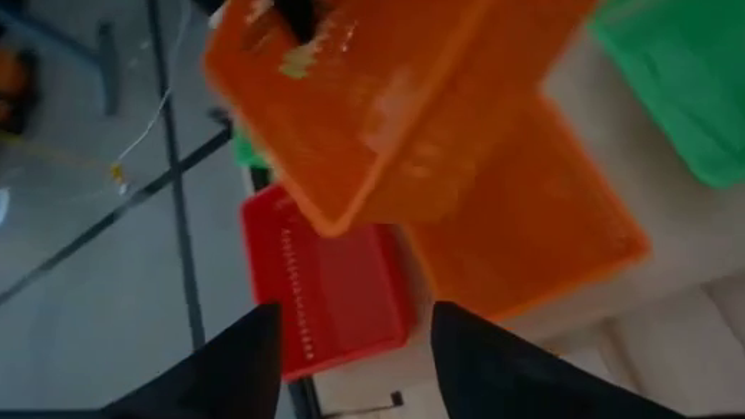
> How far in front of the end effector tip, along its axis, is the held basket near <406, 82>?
Approximately 5.7 inches.
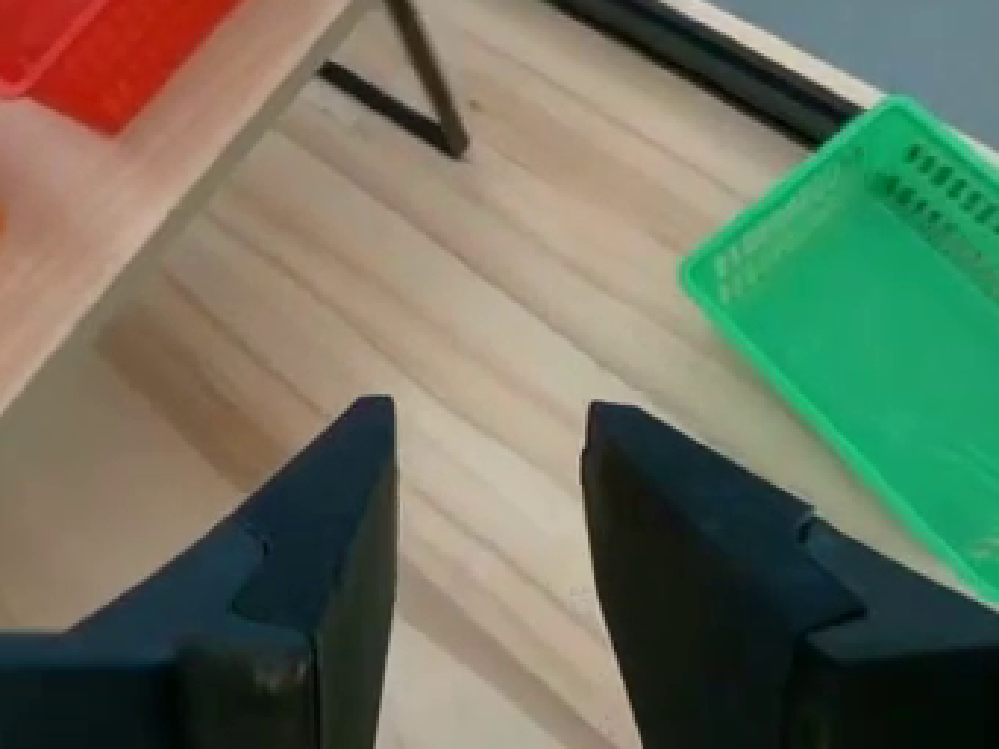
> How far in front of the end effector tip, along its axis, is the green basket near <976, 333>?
Approximately 10.0 inches.
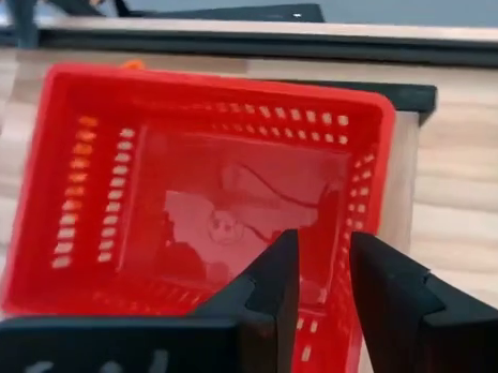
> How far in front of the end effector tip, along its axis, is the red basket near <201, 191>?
Approximately 3.6 inches.
